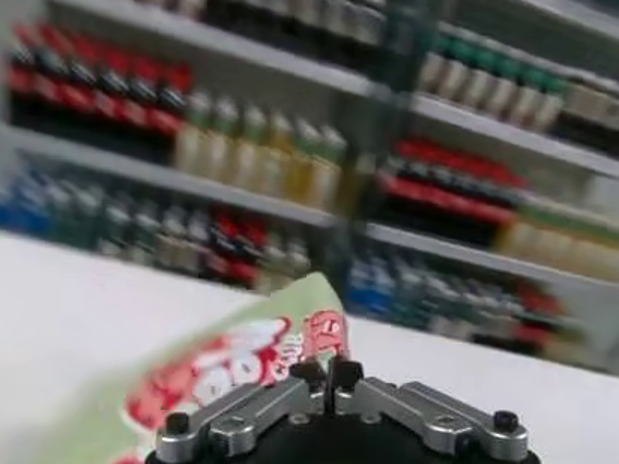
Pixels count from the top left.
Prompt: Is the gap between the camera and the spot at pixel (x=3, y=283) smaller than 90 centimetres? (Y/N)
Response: Y.

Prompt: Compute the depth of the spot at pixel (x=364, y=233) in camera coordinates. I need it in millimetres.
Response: 1329 millimetres.

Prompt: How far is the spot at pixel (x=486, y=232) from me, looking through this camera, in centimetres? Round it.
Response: 151 centimetres.

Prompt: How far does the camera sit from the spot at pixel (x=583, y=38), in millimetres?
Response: 1509 millimetres.

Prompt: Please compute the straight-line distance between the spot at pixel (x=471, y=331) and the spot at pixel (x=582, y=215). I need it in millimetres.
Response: 482 millimetres.

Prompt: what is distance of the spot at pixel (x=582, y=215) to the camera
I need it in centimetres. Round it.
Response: 152 centimetres.

